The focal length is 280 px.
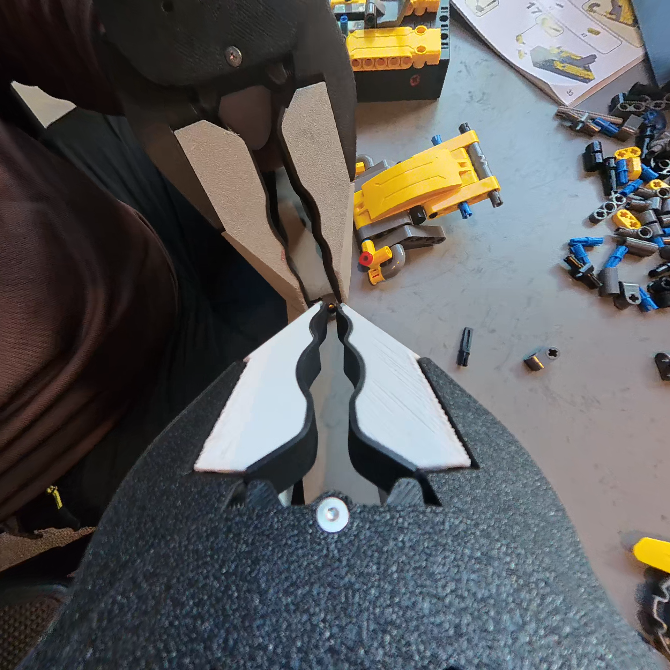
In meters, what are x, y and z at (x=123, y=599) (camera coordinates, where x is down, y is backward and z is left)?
(0.039, -0.042, 0.031)

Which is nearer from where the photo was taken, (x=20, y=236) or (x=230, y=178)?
(x=230, y=178)

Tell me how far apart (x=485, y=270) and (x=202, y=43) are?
0.564 ft

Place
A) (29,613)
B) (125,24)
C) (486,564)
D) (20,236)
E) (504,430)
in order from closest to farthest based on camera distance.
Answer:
(486,564) → (504,430) → (125,24) → (29,613) → (20,236)

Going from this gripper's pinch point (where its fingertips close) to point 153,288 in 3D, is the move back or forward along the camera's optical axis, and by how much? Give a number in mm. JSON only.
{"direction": "forward", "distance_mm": 118}

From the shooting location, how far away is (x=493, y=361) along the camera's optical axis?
161 millimetres

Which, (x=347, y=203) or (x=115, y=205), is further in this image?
(x=115, y=205)

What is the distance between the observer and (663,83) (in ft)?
0.606

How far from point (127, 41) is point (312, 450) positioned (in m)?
0.151

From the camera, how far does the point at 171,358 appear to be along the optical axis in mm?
283

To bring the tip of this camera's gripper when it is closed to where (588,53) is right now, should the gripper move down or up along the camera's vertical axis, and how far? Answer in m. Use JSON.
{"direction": "up", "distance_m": 0.187}

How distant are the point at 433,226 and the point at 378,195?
39mm

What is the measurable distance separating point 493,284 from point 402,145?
118mm

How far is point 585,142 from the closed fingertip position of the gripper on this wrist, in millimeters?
207

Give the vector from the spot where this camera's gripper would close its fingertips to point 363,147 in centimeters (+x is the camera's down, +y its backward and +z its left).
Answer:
(-12.0, -4.8, -2.1)

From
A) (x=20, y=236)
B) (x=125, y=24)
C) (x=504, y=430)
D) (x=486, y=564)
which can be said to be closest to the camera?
(x=486, y=564)

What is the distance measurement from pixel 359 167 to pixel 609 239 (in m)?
0.159

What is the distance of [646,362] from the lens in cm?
15.4

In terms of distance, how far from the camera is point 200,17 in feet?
0.331

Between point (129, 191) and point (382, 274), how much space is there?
35.9 cm

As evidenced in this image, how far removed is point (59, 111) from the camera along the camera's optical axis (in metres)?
0.443

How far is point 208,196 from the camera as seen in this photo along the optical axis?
0.406 ft

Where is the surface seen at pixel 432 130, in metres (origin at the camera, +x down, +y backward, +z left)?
(-0.145, -0.200, -0.070)

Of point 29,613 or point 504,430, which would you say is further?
point 29,613

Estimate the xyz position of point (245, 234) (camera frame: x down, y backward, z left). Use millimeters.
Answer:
(-48, -133, 42)

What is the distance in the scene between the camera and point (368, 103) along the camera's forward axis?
0.688 feet

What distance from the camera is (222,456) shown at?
6.6 cm
